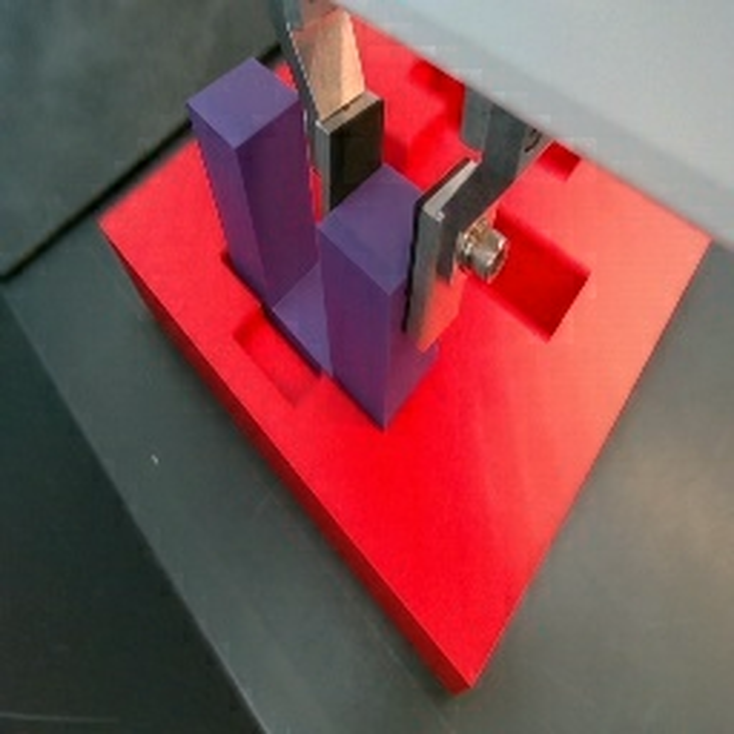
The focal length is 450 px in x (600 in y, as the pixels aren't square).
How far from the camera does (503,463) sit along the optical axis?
0.162 meters

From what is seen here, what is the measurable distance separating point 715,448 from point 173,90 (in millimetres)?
378

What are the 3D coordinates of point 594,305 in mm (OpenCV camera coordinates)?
(99, -20, 187)

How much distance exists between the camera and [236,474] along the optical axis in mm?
224

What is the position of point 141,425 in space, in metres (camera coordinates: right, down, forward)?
(-0.116, 0.022, 0.240)

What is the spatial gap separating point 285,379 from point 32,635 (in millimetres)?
108

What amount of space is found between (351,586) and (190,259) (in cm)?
13.6

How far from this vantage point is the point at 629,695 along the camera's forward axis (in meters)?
0.176

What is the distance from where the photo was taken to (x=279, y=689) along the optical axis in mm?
184

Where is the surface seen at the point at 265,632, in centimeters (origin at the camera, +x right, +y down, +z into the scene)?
(-4.0, 8.5, 19.4)

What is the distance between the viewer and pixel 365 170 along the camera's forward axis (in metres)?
0.144

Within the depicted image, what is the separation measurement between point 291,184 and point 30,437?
0.485ft

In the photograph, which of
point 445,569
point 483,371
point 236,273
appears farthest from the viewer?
point 236,273

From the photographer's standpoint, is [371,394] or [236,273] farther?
[236,273]

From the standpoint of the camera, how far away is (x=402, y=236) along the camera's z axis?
0.131 m

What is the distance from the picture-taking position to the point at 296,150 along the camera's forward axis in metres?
0.177

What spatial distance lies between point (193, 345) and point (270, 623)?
0.321ft

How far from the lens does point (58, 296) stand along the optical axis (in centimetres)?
28.3

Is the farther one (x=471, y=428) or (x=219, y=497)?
(x=219, y=497)

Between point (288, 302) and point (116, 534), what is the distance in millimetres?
110

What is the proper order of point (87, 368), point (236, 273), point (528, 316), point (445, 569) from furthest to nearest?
1. point (87, 368)
2. point (528, 316)
3. point (236, 273)
4. point (445, 569)

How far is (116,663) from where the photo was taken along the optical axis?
0.150 metres
